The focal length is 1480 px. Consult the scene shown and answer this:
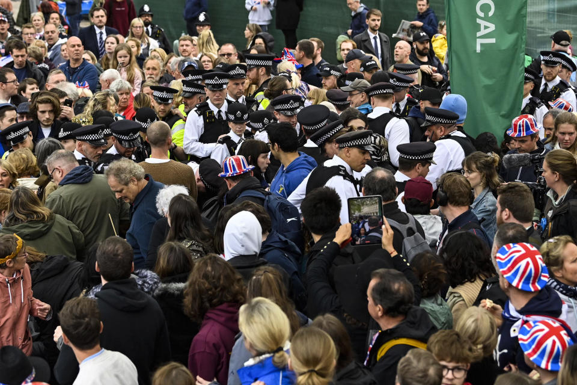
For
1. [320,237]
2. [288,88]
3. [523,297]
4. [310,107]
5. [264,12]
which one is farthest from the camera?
[264,12]

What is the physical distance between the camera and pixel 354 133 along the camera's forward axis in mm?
11977

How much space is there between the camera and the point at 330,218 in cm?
974

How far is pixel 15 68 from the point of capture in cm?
2336

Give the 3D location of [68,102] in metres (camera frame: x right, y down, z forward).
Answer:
(-2.81, -1.15, 18.97)

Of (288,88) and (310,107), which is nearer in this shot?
(310,107)

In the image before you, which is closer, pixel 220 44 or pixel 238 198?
pixel 238 198

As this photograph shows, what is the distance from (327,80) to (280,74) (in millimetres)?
2079

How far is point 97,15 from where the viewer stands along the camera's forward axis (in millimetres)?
29094

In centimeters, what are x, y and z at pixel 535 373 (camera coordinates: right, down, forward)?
(122, 89, 730)

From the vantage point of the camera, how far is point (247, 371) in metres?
7.27

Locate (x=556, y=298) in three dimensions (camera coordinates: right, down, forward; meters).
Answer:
(1.45, 0.57, 8.01)

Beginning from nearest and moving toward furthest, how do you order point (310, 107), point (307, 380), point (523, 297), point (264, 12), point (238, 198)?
point (307, 380) < point (523, 297) < point (238, 198) < point (310, 107) < point (264, 12)

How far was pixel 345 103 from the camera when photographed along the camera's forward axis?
17.9m

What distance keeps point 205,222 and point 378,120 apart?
4.95 m

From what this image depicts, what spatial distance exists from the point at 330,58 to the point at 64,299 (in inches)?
867

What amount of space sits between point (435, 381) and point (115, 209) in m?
6.46

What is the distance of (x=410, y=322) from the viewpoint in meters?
7.77

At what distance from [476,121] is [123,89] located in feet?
16.5

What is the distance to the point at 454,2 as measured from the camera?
15.8 m

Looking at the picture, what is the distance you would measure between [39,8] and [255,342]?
27759 millimetres

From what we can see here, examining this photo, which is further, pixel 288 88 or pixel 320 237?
pixel 288 88

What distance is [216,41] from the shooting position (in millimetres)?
35250
